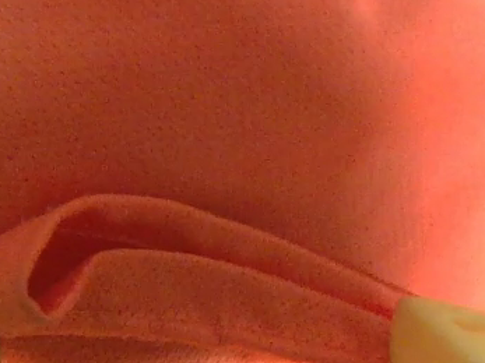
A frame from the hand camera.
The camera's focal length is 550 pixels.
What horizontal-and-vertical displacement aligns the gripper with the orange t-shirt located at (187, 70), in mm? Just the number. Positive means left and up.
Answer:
0, 39
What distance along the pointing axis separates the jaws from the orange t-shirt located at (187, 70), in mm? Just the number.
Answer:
21
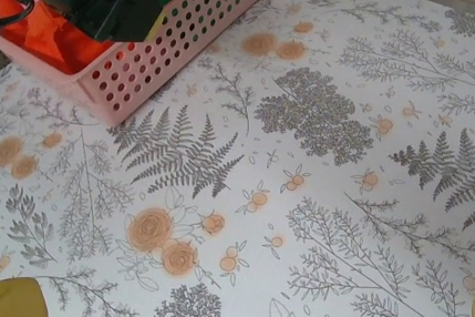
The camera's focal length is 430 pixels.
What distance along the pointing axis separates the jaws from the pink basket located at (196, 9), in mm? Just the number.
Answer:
413
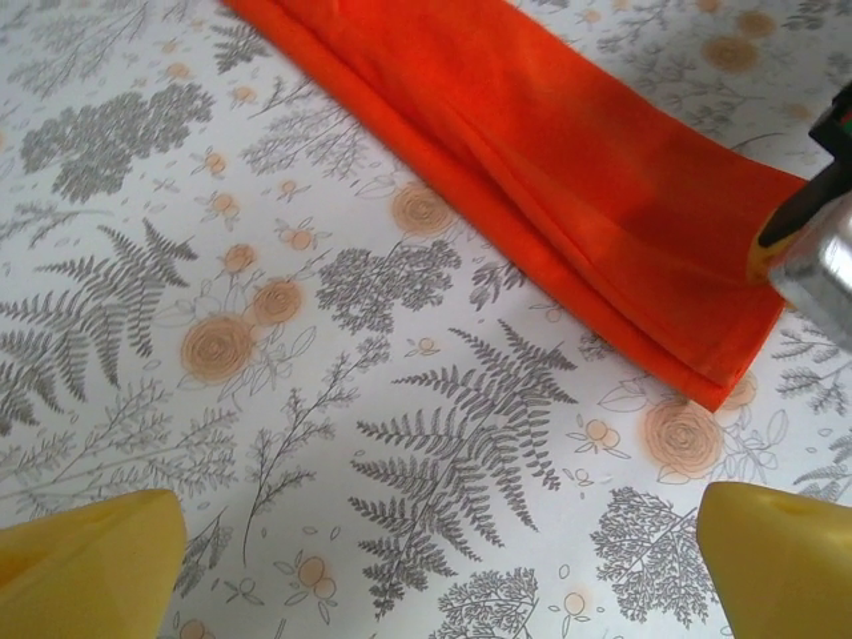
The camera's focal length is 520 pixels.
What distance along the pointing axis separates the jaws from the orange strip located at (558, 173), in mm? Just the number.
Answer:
259
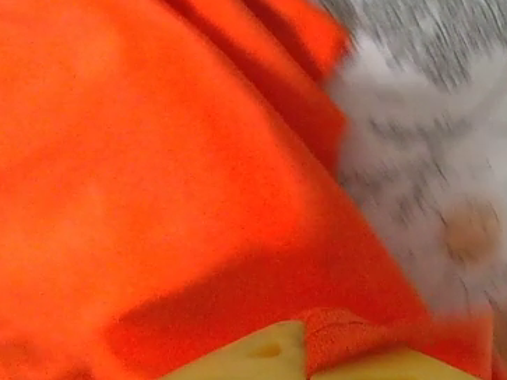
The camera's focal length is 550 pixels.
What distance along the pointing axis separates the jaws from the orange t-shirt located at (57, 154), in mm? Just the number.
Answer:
135
